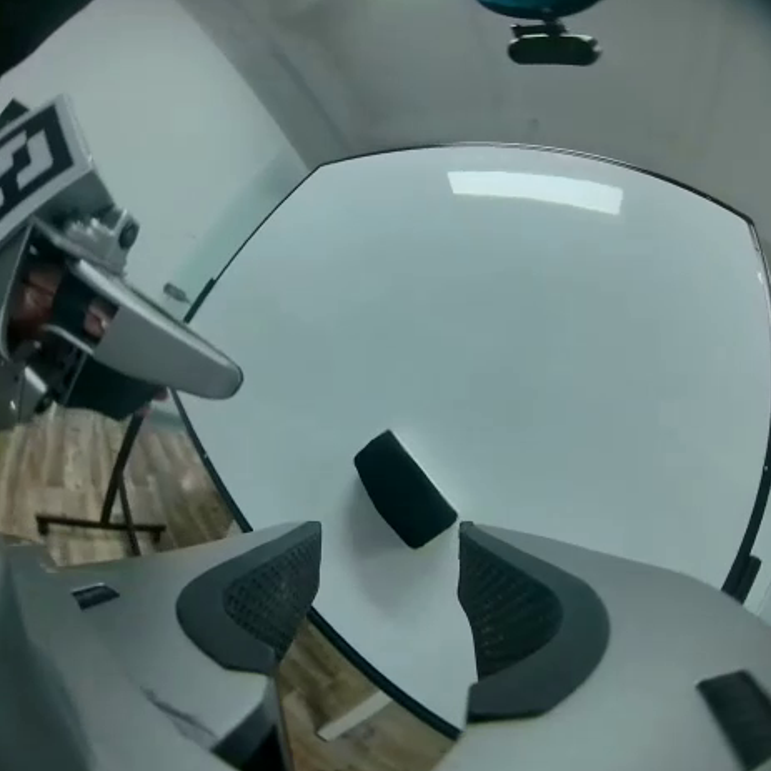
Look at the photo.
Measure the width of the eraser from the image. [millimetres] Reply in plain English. It measures about 55 mm.
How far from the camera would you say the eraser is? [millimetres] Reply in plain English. Depth: 216 mm.
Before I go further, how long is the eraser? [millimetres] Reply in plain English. I'd put the eraser at 104 mm.
